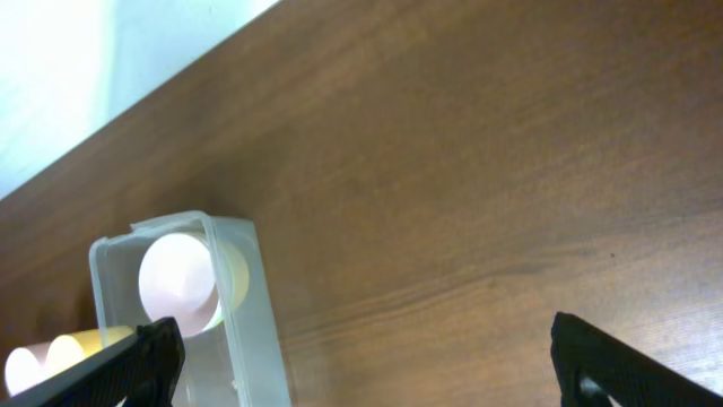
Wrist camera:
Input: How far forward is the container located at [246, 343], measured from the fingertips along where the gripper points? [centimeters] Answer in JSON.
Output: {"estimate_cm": 24.0}
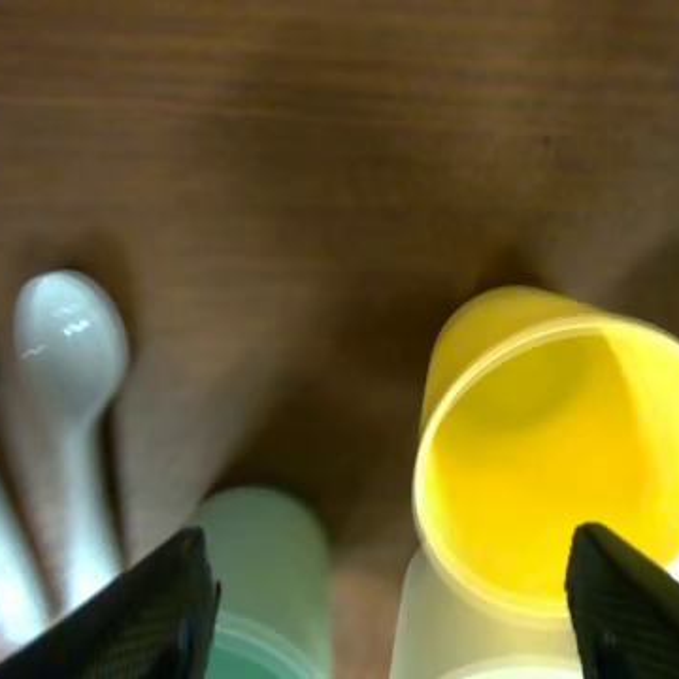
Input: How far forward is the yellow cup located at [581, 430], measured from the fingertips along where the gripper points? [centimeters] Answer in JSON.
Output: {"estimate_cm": 9.5}
